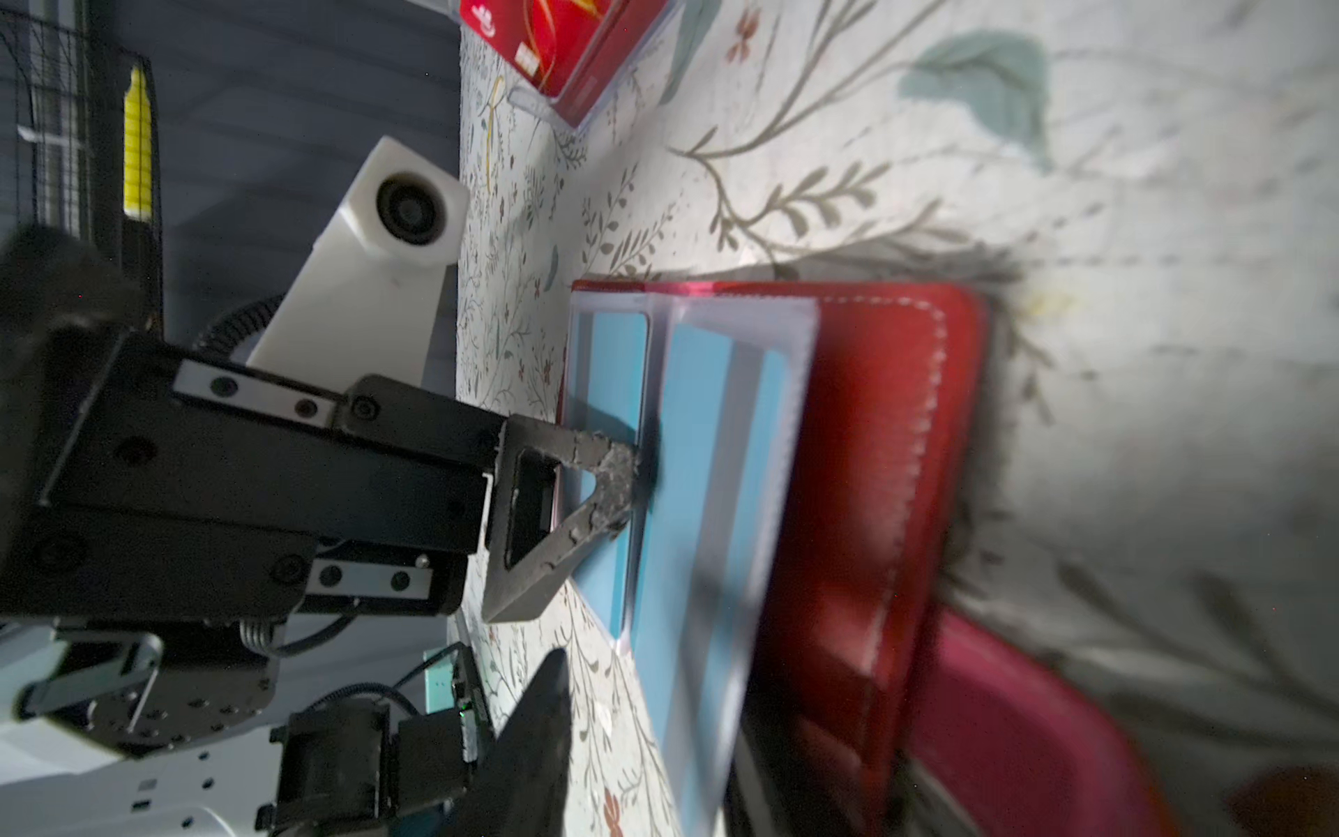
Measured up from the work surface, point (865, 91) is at 0.000 m.
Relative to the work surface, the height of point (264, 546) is 0.098 m.
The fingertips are 0.025 m off the work surface.
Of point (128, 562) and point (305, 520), point (305, 520) is lower.
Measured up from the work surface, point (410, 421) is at 0.065 m.
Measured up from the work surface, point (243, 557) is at 0.102 m.
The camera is 0.068 m above the work surface.
